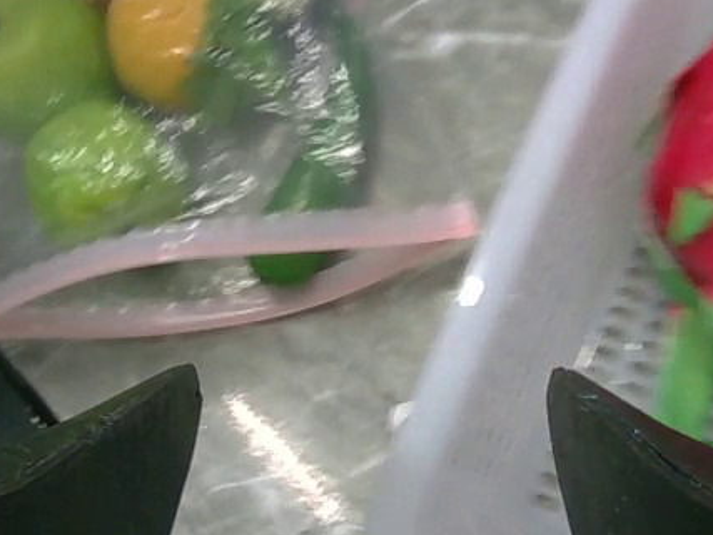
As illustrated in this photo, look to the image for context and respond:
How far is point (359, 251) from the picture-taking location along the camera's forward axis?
0.310 m

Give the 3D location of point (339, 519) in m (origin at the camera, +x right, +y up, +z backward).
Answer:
(-0.007, -0.109, -0.278)

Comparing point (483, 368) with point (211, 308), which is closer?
point (483, 368)

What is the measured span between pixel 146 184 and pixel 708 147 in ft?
0.730

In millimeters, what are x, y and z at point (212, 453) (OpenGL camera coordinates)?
(-65, -85, -297)

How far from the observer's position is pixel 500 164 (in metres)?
0.308

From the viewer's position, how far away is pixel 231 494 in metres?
0.291

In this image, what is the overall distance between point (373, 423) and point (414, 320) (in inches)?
1.96

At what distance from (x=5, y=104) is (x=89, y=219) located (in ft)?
0.213

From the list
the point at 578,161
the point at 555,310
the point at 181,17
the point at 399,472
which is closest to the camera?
the point at 399,472

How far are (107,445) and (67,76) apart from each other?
241mm

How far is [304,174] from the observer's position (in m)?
0.317

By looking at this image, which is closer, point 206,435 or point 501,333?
point 501,333

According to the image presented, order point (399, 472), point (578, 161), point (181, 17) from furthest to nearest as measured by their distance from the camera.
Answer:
point (181, 17) → point (578, 161) → point (399, 472)

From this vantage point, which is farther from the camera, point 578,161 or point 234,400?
point 234,400

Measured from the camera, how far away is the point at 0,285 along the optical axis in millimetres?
311

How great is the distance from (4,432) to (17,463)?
0.263 meters

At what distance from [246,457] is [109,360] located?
8.5 cm

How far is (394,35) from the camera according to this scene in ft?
1.109

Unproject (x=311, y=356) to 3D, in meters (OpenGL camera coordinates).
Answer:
(-0.020, -0.041, -0.301)

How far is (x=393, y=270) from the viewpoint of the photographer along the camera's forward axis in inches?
11.98

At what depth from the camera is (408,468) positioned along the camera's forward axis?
180 millimetres

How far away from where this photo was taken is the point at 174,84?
0.302 m
